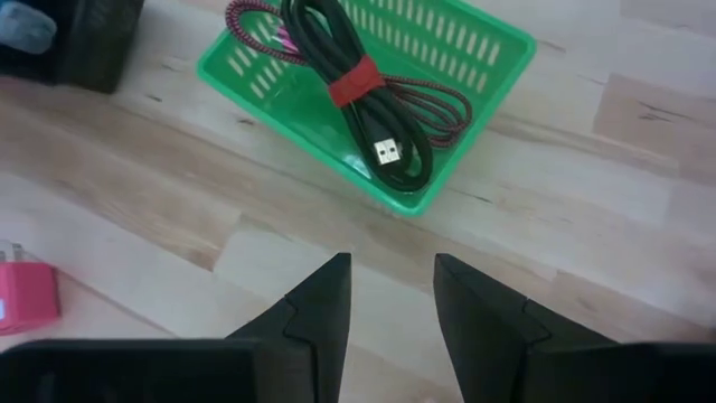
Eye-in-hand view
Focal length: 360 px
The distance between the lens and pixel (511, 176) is 22.2 cm.
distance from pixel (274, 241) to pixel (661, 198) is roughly 23.1 cm
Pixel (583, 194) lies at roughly 21.4 cm from the camera.
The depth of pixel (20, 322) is 21.5 cm.
